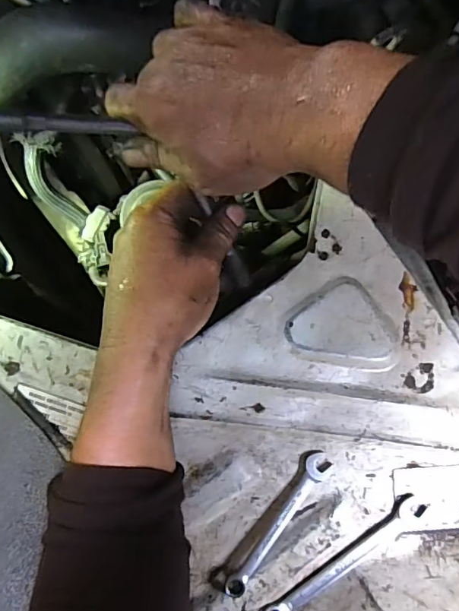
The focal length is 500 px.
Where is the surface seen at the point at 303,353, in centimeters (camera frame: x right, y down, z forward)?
(5.8, 3.8, 38.6)

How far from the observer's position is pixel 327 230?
16.21 inches

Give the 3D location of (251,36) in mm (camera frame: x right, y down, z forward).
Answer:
(12, -144, 284)

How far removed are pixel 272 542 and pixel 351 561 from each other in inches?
2.62

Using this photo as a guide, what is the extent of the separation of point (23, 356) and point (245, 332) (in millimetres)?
167

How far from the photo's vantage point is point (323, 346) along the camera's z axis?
0.39m

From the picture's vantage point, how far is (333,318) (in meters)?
0.39

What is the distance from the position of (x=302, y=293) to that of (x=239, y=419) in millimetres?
111

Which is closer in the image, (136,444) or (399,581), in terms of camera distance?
(136,444)

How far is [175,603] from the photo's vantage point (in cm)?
31.8

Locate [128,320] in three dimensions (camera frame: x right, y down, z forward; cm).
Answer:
(-6.4, 1.0, 31.7)

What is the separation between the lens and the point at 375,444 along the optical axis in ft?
1.27

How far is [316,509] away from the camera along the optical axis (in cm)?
37.8

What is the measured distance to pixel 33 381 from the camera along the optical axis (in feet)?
1.23

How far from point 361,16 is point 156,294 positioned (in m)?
0.34

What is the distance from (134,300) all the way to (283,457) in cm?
17.6

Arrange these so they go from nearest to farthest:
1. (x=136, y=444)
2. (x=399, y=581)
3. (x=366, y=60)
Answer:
(x=366, y=60), (x=136, y=444), (x=399, y=581)

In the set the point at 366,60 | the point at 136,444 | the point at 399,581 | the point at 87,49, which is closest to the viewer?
the point at 366,60

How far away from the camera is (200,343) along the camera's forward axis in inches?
14.93

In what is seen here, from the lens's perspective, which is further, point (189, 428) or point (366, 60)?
point (189, 428)

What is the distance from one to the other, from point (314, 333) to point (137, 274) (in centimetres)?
14.7

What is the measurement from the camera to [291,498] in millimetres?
377

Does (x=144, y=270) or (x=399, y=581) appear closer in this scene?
(x=144, y=270)
